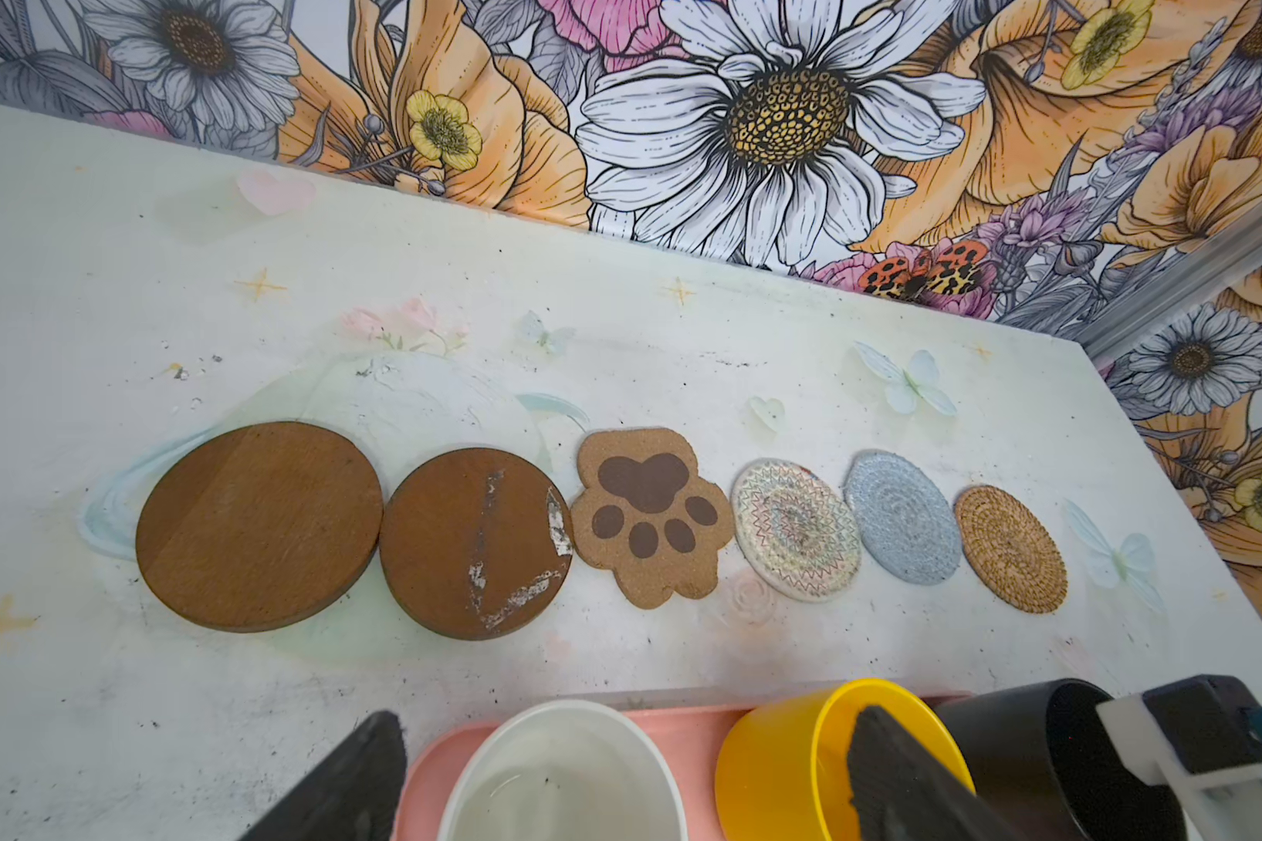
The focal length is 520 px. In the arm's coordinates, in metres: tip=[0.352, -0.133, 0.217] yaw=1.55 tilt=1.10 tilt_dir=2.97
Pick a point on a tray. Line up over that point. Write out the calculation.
Tray: pixel (416, 802)
Spot straight below the gripper: (502, 805)
Offset right in the picture ≈ -0.039 m
Offset up in the picture ≈ 0.001 m
Picture right, in the arm's axes = (cos(yaw), sin(yaw)) = (cos(1.55), sin(1.55)) = (0.021, 1.000)
Picture up, in the arm's axes = (-sin(yaw), cos(yaw)) = (-1.000, 0.021)
Move = offset right × picture right + offset up × picture up = -0.039 × (0.021, 1.000) + 0.001 × (-1.000, 0.021) = (-0.002, -0.039) m
New position = tip + move = (0.352, -0.133) + (-0.002, -0.039) = (0.350, -0.172) m
Length of the move = √((-0.002)² + (-0.039)²) = 0.039 m
Already lined up (within 0.02 m)? 0.039 ≥ 0.02, so no
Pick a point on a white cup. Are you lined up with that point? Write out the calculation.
White cup: pixel (562, 811)
Spot straight below the gripper: (502, 805)
Offset right in the picture ≈ 0.029 m
Offset up in the picture ≈ -0.002 m
Picture right, in the arm's axes = (cos(yaw), sin(yaw)) = (cos(1.55), sin(1.55)) = (0.021, 1.000)
Picture up, in the arm's axes = (-sin(yaw), cos(yaw)) = (-1.000, 0.021)
Move = offset right × picture right + offset up × picture up = 0.029 × (0.021, 1.000) + (-0.002) × (-1.000, 0.021) = (0.003, 0.029) m
New position = tip + move = (0.352, -0.133) + (0.003, 0.029) = (0.355, -0.104) m
Length of the move = √(0.003² + 0.029²) = 0.029 m
Lined up (within 0.02 m)? 0.029 ≥ 0.02, so no
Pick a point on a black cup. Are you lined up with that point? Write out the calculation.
Black cup: pixel (1013, 762)
Spot straight below the gripper: (502, 805)
Offset right in the picture ≈ 0.234 m
Offset up in the picture ≈ 0.014 m
Picture right, in the arm's axes = (cos(yaw), sin(yaw)) = (cos(1.55), sin(1.55)) = (0.021, 1.000)
Picture up, in the arm's axes = (-sin(yaw), cos(yaw)) = (-1.000, 0.021)
Move = offset right × picture right + offset up × picture up = 0.234 × (0.021, 1.000) + 0.014 × (-1.000, 0.021) = (-0.009, 0.234) m
New position = tip + move = (0.352, -0.133) + (-0.009, 0.234) = (0.343, 0.101) m
Length of the move = √((-0.009)² + 0.234²) = 0.234 m
Lined up (within 0.02 m)? 0.234 ≥ 0.02, so no
